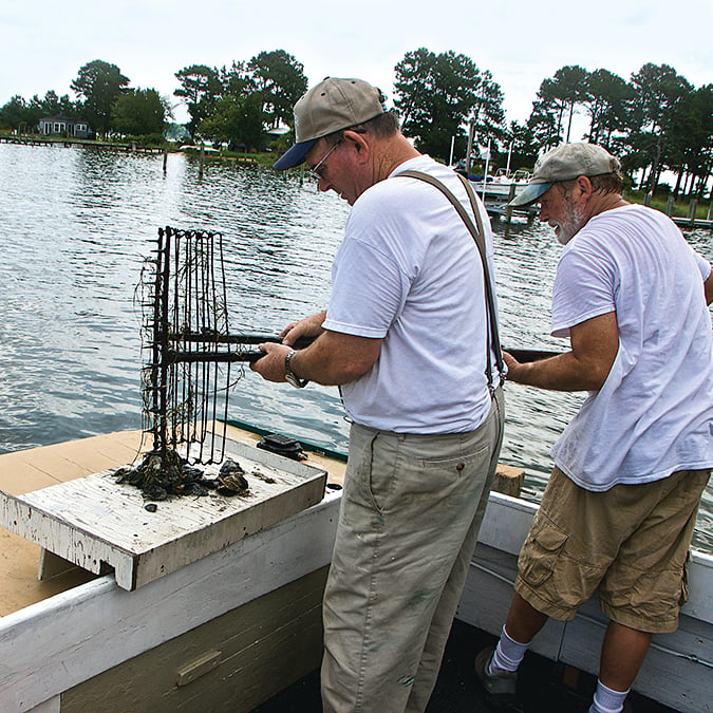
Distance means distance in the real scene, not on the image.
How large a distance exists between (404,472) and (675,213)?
62933 mm

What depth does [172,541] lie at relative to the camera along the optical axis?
212 centimetres

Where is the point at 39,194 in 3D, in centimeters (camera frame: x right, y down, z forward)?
(-1432, -730, 3362)

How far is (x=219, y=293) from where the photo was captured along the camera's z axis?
16.1 metres

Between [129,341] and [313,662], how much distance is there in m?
9.99

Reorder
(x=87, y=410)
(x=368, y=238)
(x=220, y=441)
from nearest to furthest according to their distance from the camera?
1. (x=368, y=238)
2. (x=220, y=441)
3. (x=87, y=410)

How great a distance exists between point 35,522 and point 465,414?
50.8 inches

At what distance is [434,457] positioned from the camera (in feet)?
6.86

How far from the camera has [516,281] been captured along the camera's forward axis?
21.5 m

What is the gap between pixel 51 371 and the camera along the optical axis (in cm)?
1058

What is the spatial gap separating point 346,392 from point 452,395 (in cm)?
30

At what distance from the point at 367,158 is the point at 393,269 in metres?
0.43

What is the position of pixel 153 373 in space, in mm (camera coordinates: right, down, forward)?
(-694, 58, 2547)

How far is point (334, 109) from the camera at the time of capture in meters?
2.09

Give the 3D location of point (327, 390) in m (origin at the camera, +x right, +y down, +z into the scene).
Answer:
(-0.41, 0.48, 10.63)

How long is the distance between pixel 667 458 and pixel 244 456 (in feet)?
5.11

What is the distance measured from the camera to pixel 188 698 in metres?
2.45

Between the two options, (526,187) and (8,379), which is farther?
(8,379)

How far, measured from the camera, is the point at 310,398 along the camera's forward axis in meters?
10.3

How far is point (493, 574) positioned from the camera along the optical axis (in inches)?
131

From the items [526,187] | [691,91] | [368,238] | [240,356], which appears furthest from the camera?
[691,91]

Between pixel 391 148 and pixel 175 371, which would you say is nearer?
pixel 391 148

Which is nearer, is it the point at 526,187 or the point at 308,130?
the point at 308,130
